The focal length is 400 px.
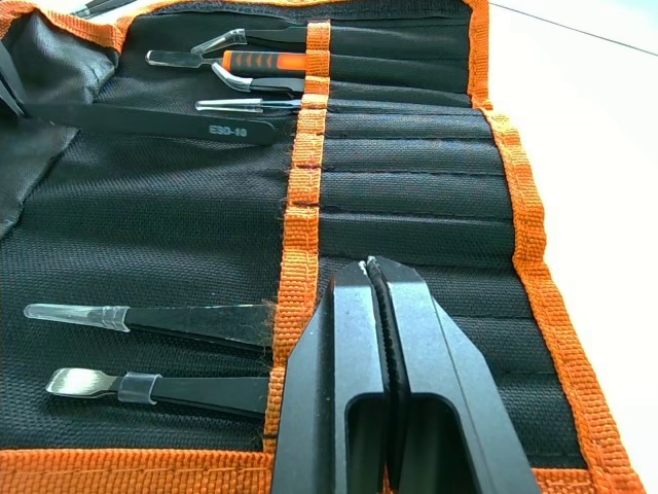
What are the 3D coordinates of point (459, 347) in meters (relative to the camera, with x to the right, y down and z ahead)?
(0.021, 0.017, 0.065)

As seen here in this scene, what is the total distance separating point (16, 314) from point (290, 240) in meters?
0.075

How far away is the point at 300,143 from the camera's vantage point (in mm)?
141

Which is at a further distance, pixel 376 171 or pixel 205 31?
pixel 205 31

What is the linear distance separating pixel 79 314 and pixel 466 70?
0.170 m

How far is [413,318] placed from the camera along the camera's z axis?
0.070 m

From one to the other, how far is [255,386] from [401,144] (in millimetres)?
92

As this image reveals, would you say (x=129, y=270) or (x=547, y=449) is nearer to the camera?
(x=547, y=449)

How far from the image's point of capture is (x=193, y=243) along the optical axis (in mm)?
120

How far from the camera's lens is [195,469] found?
8.2 centimetres

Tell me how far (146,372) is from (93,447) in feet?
0.059

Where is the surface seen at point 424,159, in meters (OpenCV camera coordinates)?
(0.032, -0.028, 0.135)

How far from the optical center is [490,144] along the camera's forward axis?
14.0 centimetres

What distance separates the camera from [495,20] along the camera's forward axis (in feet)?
0.649

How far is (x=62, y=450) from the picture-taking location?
0.085 m

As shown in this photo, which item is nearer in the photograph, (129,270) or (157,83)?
(129,270)

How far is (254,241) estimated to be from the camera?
119 mm

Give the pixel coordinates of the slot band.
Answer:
(402, 154)
